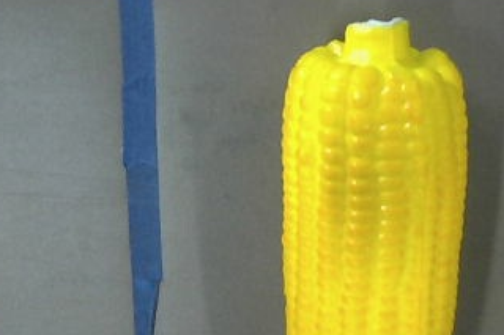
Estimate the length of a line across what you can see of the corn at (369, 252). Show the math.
Real size ≈ 4.8 cm
Edge pixels: (284, 252), (459, 252)
Size in the image = 459 − 284 = 175 px
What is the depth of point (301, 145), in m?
0.190
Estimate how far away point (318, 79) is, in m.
0.187
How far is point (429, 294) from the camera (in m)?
0.197
